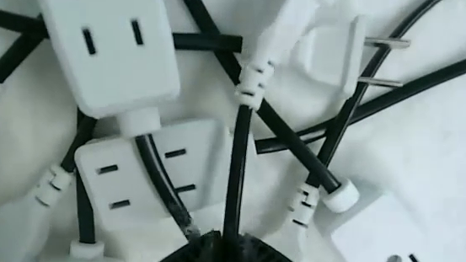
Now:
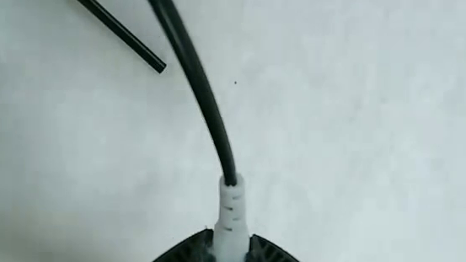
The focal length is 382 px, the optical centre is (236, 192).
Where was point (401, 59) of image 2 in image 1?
out of view
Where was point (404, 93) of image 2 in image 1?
out of view
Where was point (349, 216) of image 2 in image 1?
out of view
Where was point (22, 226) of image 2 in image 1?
out of view
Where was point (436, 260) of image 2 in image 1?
out of view
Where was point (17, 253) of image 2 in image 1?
out of view
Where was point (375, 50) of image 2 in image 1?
out of view
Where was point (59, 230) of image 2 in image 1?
out of view
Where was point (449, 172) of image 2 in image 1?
out of view
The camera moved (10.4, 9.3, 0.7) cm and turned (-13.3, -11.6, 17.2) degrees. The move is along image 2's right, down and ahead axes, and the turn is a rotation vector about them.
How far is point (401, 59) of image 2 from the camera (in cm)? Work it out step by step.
Same point in image 1: out of view, so can't triangulate
Depth ≈ 16.7 cm
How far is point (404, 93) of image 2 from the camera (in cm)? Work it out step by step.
Same point in image 1: out of view, so can't triangulate
Depth ≈ 17.4 cm
